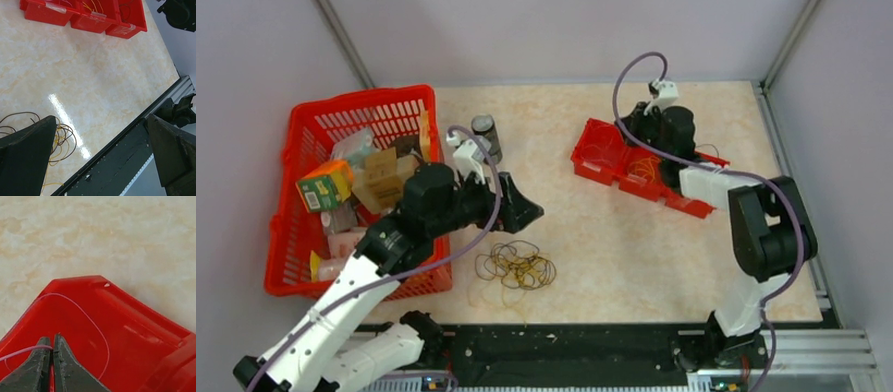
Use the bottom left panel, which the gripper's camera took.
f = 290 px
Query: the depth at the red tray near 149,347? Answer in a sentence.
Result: The distance from the camera to the red tray near 149,347 is 256 millimetres.
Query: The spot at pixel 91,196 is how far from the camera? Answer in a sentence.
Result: From the lens, the spot at pixel 91,196 is about 393 millimetres away.
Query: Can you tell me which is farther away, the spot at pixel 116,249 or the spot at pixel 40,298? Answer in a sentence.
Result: In terms of distance to the camera, between the spot at pixel 116,249 and the spot at pixel 40,298 the larger belongs to the spot at pixel 116,249.
